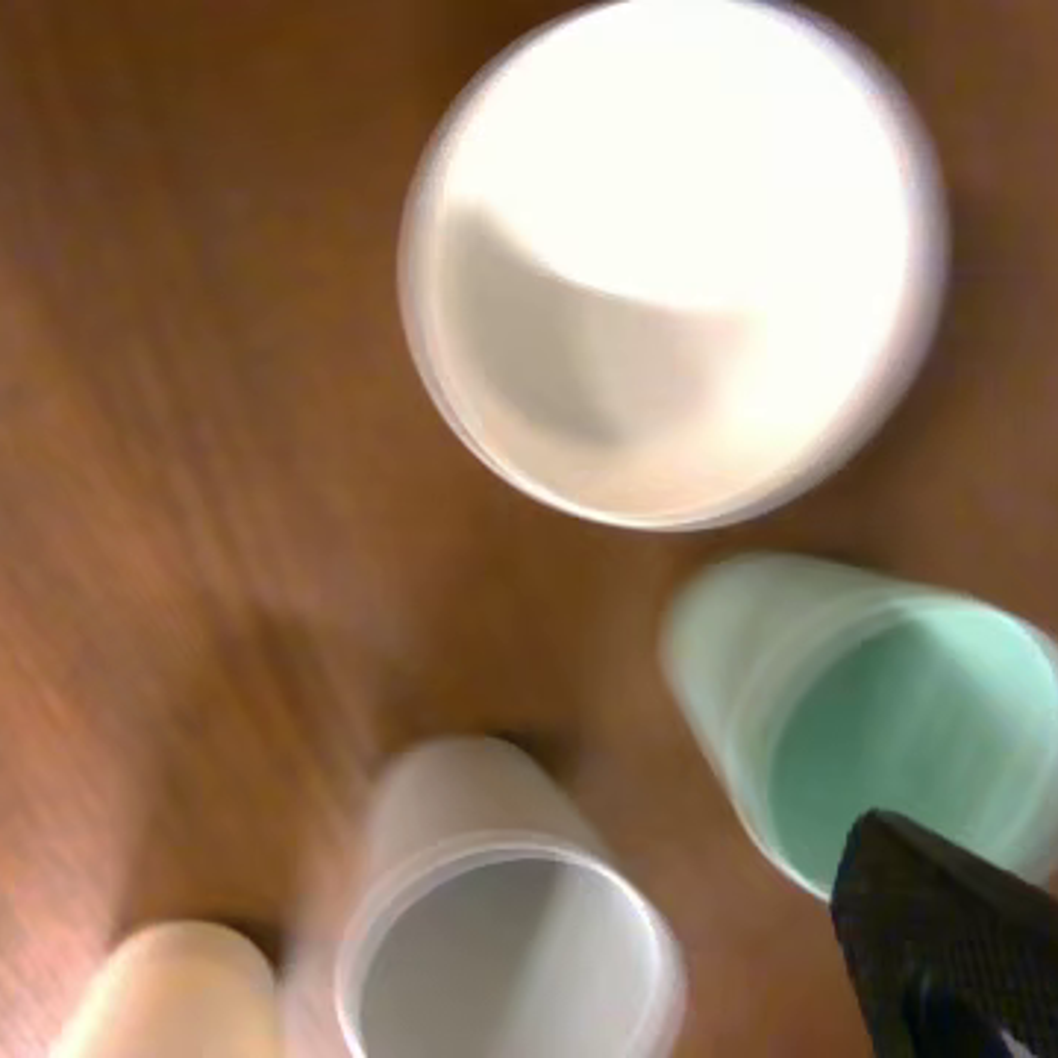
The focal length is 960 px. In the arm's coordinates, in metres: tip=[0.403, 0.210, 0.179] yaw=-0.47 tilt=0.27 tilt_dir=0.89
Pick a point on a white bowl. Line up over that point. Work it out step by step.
White bowl: pixel (674, 245)
Spot straight below the gripper: (353, 522)
Offset right in the picture ~ 0.088 m
Offset up in the picture ~ 0.080 m
Picture right, in the arm's axes = (cos(yaw), sin(yaw)) = (cos(-0.47), sin(-0.47)) = (0.892, -0.453)
Picture up, in the arm's axes = (-sin(yaw), cos(yaw)) = (0.453, 0.892)
Move = offset right * picture right + offset up * picture up = 0.088 * (0.892, -0.453) + 0.080 * (0.453, 0.892) = (0.115, 0.031) m
Goal = tip + move = (0.403, 0.210) + (0.115, 0.031) = (0.518, 0.241) m
Distance to move = sqrt(0.115**2 + 0.031**2) = 0.119 m
Lined up already (within 0.02 m)? 0.119 >= 0.02, so no
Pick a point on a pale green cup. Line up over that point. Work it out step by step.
Pale green cup: pixel (877, 695)
Spot straight below the gripper: (353, 522)
Offset right in the picture ~ 0.154 m
Offset up in the picture ~ -0.047 m
Picture right, in the arm's axes = (cos(yaw), sin(yaw)) = (cos(-0.47), sin(-0.47)) = (0.892, -0.453)
Picture up, in the arm's axes = (-sin(yaw), cos(yaw)) = (0.453, 0.892)
Move = offset right * picture right + offset up * picture up = 0.154 * (0.892, -0.453) + (-0.047) * (0.453, 0.892) = (0.116, -0.112) m
Goal = tip + move = (0.403, 0.210) + (0.116, -0.112) = (0.519, 0.098) m
Distance to move = sqrt(0.116**2 + (-0.112)**2) = 0.161 m
Lined up already (within 0.02 m)? 0.161 >= 0.02, so no
